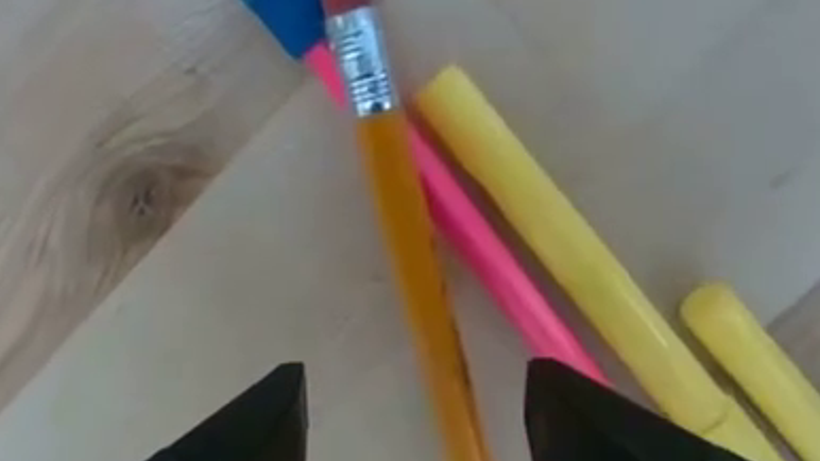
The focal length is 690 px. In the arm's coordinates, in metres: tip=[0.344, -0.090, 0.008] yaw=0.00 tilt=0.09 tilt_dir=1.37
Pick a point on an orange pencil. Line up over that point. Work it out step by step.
Orange pencil: at (408, 249)
Where the gripper would land: (418, 367)
Offset right in the picture ≈ -0.003 m
Offset up in the picture ≈ 0.022 m
Picture right, in the arm's axes = (cos(yaw), sin(yaw)) = (cos(0.00), sin(0.00)) = (1.000, 0.000)
Picture up, in the arm's axes = (-sin(yaw), cos(yaw)) = (0.000, 1.000)
Move = offset right × picture right + offset up × picture up = -0.003 × (1.000, 0.000) + 0.022 × (0.000, 1.000) = (-0.003, 0.022) m
Goal = tip + move = (0.344, -0.090) + (-0.003, 0.022) = (0.341, -0.068) m
Distance to move = √((-0.003)² + 0.022²) = 0.022 m
Lined up to begin with (within 0.02 m)? 0.022 ≥ 0.02, so no
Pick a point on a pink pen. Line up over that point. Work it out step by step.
Pink pen: at (474, 258)
Where the gripper would land: (418, 367)
Offset right in the picture ≈ 0.008 m
Offset up in the picture ≈ 0.020 m
Picture right, in the arm's axes = (cos(yaw), sin(yaw)) = (cos(0.00), sin(0.00)) = (1.000, 0.000)
Picture up, in the arm's axes = (-sin(yaw), cos(yaw)) = (0.000, 1.000)
Move = offset right × picture right + offset up × picture up = 0.008 × (1.000, 0.000) + 0.020 × (0.000, 1.000) = (0.008, 0.020) m
Goal = tip + move = (0.344, -0.090) + (0.008, 0.020) = (0.352, -0.070) m
Distance to move = √(0.008² + 0.020²) = 0.022 m
Lined up to begin with (within 0.02 m)? 0.022 ≥ 0.02, so no
